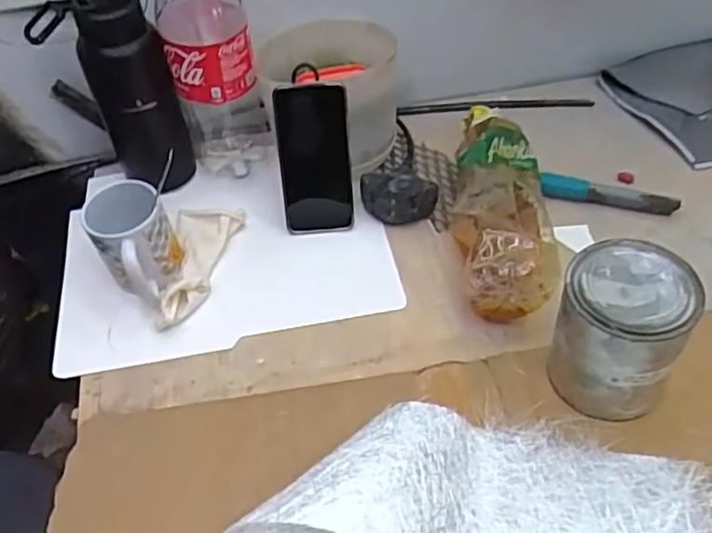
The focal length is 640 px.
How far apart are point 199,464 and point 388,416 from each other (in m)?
0.174

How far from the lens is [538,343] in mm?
647

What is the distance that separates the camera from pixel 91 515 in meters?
0.543

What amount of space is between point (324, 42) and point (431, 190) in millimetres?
225

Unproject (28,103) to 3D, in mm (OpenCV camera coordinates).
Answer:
(-396, -197, 775)

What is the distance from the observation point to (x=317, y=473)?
20.28 inches

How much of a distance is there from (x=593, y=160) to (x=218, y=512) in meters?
0.610

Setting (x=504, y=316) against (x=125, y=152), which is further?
(x=125, y=152)

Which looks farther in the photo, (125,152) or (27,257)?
(27,257)

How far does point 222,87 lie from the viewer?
69.2cm

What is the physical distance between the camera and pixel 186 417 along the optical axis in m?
0.594

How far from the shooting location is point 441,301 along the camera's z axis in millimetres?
684

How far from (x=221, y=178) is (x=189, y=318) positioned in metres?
0.218

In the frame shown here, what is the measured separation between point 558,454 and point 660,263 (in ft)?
0.609

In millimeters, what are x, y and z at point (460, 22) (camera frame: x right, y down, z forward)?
(151, -351, 923)

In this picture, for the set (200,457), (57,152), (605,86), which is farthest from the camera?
(605,86)

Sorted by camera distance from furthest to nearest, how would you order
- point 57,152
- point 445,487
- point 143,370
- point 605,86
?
point 605,86, point 57,152, point 143,370, point 445,487

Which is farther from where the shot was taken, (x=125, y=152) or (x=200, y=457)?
(x=125, y=152)

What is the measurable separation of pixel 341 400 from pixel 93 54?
0.437m

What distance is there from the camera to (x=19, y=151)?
2.665 ft

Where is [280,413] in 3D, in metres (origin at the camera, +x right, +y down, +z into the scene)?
(-0.070, 0.137, 0.598)

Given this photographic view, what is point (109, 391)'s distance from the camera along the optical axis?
2.055 feet

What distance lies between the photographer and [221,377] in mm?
632
